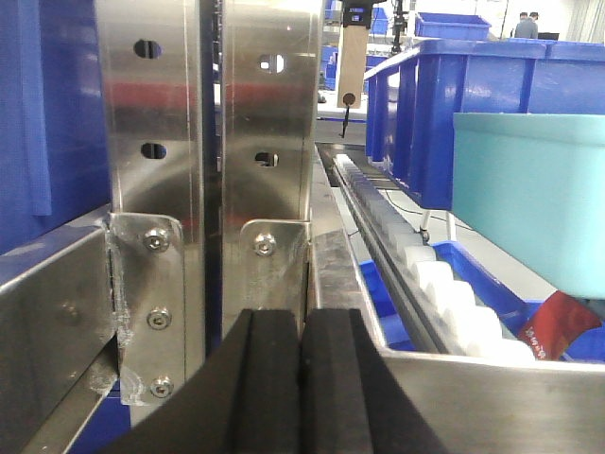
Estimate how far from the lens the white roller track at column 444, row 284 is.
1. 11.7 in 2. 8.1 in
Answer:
1
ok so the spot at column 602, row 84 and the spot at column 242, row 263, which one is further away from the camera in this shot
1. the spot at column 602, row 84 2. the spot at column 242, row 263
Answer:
1
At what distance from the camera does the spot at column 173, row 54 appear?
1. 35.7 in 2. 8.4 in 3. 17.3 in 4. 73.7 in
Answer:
2
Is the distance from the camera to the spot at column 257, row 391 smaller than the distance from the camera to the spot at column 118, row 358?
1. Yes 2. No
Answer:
1
